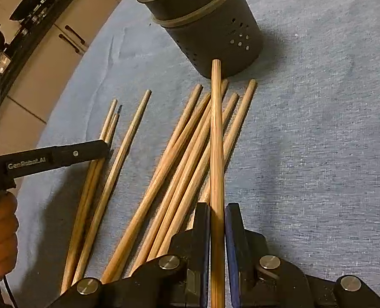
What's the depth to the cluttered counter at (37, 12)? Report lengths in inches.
Approximately 41.4 in.
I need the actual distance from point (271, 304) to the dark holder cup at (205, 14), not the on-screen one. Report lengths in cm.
About 18.1 cm, straight-line.
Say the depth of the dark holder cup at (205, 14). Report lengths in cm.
Estimated at 17.2 cm.
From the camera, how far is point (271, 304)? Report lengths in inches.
About 2.6 in.
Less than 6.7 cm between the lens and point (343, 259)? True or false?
false
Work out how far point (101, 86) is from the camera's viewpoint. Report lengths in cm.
About 36.1 cm from the camera.
